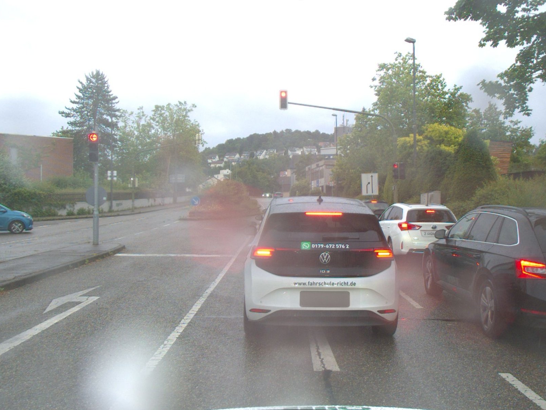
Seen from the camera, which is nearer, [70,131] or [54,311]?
[54,311]

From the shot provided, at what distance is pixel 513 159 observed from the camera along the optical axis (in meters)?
73.9

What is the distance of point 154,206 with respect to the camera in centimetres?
6668

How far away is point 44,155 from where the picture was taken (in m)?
78.2

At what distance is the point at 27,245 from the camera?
740 inches

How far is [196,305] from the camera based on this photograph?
319 inches

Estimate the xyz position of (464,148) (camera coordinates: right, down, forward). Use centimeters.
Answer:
(922, -257, 2606)

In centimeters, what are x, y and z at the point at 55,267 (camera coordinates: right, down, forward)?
(-444, 121, 1148)

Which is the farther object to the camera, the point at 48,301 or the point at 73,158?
the point at 73,158

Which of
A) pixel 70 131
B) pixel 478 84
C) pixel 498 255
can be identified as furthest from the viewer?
pixel 70 131

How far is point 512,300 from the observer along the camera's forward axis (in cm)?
567

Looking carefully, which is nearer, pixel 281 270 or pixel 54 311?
pixel 281 270

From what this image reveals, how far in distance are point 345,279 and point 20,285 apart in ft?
21.2

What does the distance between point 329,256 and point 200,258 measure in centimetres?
885

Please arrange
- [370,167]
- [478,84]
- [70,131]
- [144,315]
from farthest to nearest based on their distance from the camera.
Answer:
[70,131]
[370,167]
[478,84]
[144,315]

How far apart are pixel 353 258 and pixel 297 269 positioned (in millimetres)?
595

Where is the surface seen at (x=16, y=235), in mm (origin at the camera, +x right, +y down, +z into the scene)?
(-11095, 1239, 24403)

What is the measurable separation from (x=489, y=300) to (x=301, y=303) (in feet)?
7.88

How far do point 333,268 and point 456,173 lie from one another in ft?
72.5

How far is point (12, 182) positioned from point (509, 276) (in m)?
41.9

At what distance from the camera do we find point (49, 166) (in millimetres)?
78450

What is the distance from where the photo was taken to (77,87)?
266 feet

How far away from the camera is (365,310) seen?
5684 millimetres
